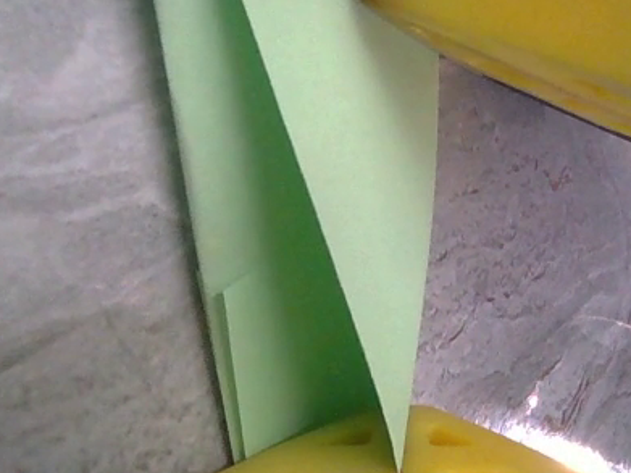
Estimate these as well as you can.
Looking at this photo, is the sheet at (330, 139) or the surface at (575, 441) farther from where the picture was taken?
surface at (575, 441)

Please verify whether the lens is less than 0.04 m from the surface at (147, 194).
no

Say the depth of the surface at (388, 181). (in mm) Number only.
86

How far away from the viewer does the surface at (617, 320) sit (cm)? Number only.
18.8

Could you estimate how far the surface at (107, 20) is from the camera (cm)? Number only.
6.0

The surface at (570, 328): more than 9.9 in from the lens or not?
no

